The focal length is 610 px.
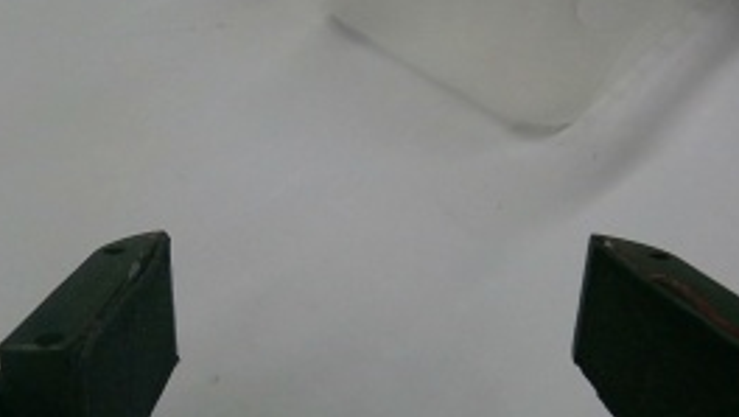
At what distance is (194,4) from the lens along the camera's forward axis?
0.29m

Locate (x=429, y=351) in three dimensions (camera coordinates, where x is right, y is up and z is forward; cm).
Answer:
(1.8, -4.3, 18.4)

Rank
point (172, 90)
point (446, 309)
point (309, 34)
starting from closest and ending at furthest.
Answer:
point (446, 309), point (172, 90), point (309, 34)

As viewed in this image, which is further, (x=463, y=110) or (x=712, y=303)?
(x=463, y=110)

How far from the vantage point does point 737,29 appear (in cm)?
32.2

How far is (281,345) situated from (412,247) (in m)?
0.06

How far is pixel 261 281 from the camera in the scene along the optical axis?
0.19m

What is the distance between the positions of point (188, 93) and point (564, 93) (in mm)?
147

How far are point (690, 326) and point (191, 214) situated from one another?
0.540ft

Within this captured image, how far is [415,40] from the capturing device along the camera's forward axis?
10.12 inches

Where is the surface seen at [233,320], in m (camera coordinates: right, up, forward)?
(-0.042, -0.034, 0.183)

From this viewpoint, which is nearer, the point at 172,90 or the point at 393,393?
the point at 393,393

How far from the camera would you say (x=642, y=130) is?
10.33 inches

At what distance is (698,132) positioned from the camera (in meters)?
0.26

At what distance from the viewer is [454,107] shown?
0.26m

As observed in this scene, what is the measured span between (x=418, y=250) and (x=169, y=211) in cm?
8.7

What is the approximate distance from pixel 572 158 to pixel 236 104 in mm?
135

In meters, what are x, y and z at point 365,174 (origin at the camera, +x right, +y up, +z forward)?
(-0.002, 0.012, 0.228)

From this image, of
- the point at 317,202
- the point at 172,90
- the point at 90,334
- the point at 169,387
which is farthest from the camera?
the point at 172,90

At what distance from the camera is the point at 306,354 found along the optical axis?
0.18m

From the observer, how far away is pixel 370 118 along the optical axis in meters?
0.25

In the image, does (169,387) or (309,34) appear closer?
(169,387)

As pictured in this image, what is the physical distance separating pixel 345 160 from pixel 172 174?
6.5cm
